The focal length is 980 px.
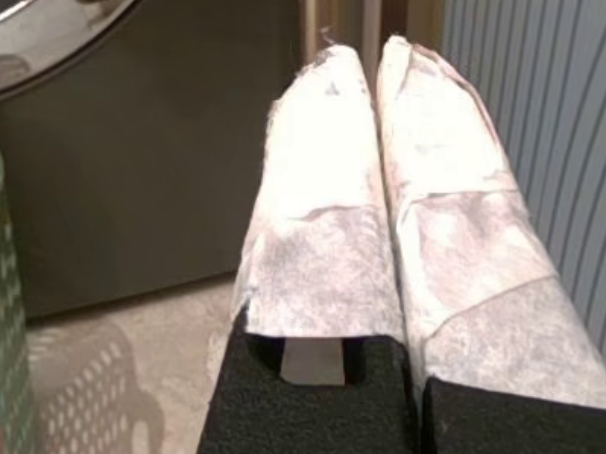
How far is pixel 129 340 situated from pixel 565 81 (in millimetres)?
709

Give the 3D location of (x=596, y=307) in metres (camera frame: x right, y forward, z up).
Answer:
(0.102, 0.351, -0.027)

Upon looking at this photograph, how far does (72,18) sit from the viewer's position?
29.77 inches

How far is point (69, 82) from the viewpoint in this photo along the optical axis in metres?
0.80

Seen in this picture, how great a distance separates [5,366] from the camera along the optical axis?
0.67 meters

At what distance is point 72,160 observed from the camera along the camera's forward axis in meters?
0.86

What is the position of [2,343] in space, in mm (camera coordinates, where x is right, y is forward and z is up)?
(-201, 665, -76)

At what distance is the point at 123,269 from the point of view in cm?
97.1

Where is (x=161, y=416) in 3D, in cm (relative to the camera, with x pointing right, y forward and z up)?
(-12.8, 90.6, -16.8)

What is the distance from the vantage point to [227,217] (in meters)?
0.97

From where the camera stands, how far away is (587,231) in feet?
1.13

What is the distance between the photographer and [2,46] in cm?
75.4

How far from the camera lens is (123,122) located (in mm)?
850
